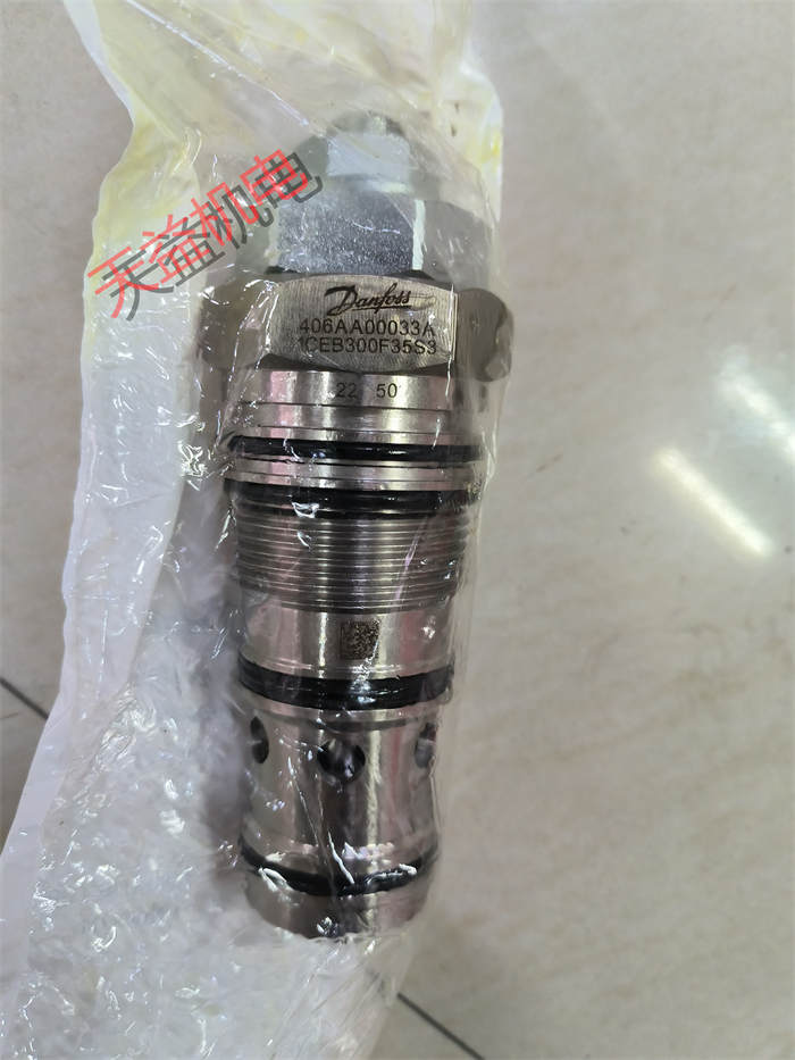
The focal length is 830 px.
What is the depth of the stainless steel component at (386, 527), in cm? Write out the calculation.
Edge pixels: (402, 134), (283, 931)
True size ≈ 13.6 cm
Apparent size = √((402 - 283)² + (931 - 134)²) = 806 px
Depth = focal length · true size / apparent size = 830 · 13.6 / 806 = 14.0 cm
